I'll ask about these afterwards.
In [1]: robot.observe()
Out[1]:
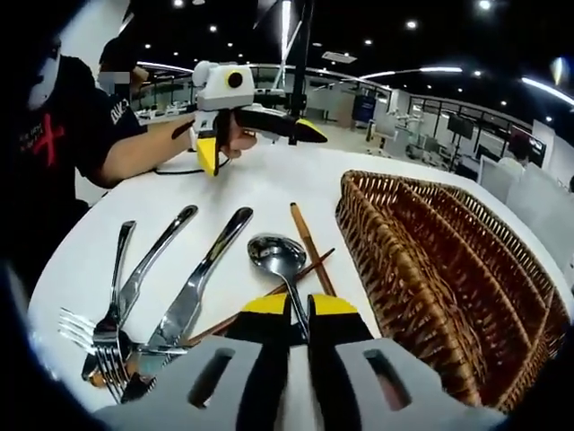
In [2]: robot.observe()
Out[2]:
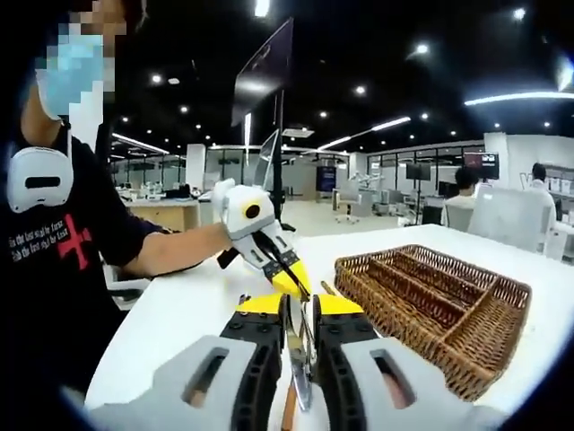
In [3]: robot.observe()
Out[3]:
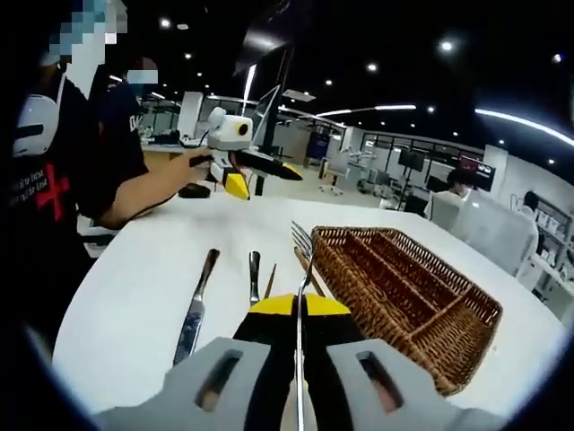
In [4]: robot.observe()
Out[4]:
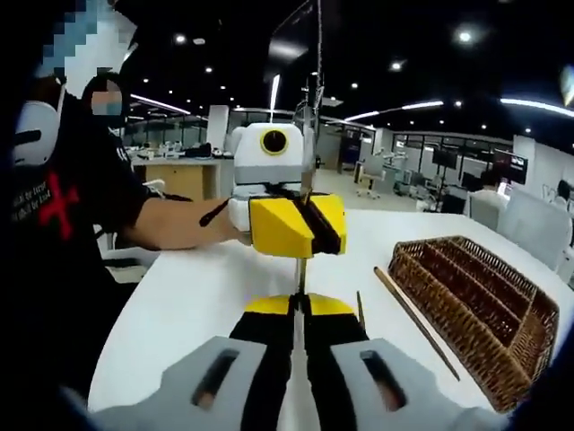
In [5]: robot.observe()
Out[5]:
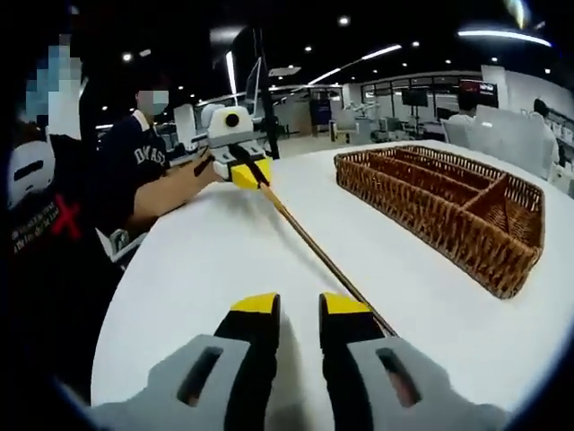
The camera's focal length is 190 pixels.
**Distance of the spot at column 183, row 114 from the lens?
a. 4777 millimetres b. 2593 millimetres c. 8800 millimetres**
a

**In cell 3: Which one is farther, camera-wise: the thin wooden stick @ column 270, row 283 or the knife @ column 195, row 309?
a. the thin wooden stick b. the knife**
a

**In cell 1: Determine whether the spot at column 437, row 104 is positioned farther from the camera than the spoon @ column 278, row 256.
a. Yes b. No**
a

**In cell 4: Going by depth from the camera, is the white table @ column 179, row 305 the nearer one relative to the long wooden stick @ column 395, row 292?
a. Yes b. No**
a

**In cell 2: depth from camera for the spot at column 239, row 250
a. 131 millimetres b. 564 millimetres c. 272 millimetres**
c

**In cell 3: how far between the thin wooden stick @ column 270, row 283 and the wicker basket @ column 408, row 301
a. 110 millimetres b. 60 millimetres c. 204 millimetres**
c

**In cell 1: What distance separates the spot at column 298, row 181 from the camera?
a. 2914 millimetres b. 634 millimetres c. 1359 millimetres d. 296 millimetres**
d

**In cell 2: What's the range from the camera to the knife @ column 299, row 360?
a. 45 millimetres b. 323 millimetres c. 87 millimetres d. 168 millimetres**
d

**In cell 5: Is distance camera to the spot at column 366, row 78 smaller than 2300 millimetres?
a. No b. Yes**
a

